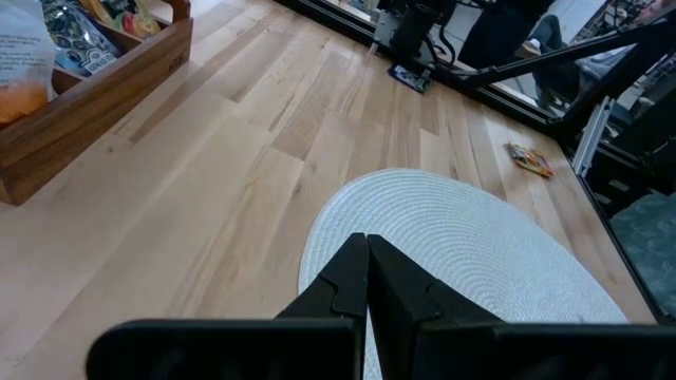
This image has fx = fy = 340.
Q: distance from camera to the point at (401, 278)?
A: It's about 7.5 cm away.
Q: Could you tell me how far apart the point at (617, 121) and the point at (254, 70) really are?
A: I get 291.0 cm.
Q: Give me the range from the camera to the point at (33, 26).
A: Approximately 20.8 cm.
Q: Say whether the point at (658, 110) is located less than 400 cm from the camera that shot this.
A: yes
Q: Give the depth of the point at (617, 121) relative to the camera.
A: Around 241.9 cm.
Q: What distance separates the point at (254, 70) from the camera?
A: 42.4 cm or so.
